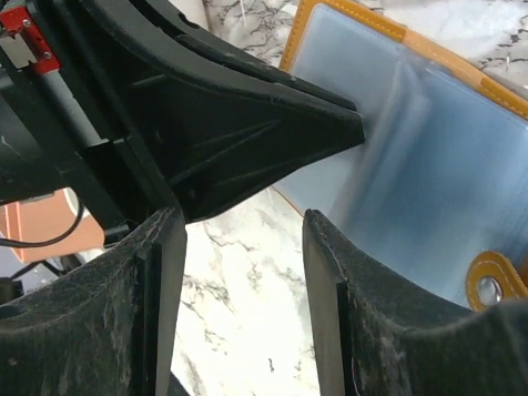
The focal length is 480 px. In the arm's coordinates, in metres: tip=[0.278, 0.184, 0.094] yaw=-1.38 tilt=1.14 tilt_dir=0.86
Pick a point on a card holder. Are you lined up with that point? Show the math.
Card holder: pixel (473, 181)
Spot straight below the gripper: (393, 194)
Offset right in the picture ≈ 0.033 m
Offset up in the picture ≈ 0.009 m
Picture right, in the arm's axes = (cos(yaw), sin(yaw)) = (cos(-1.38), sin(-1.38)) = (0.190, -0.982)
Picture up, in the arm's axes = (-sin(yaw), cos(yaw)) = (0.982, 0.190)
Move = offset right · picture right + offset up · picture up = 0.033 · (0.190, -0.982) + 0.009 · (0.982, 0.190) = (0.015, -0.031) m
Goal = tip + move = (0.278, 0.184) + (0.015, -0.031) = (0.293, 0.153) m
Distance to move = √(0.015² + (-0.031)²) = 0.034 m
Lined up (within 0.02 m)? 0.034 ≥ 0.02, so no
